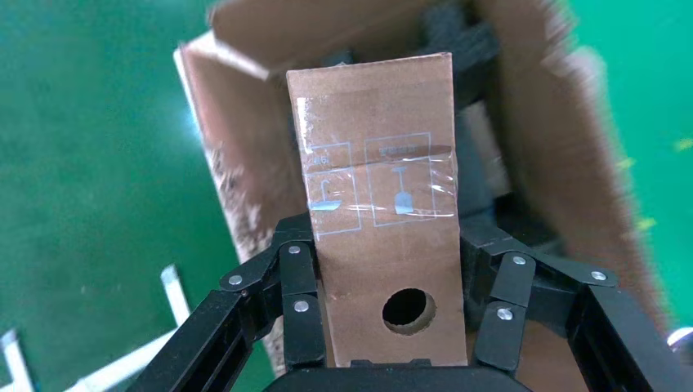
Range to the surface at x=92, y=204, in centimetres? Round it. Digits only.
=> 46
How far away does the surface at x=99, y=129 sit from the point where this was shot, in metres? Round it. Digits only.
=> 0.45
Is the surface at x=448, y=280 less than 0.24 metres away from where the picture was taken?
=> Yes.
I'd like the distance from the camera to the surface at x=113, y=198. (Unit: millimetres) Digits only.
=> 456
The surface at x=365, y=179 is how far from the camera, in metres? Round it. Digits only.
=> 0.12
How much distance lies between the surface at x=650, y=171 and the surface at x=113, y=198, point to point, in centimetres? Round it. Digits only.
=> 64
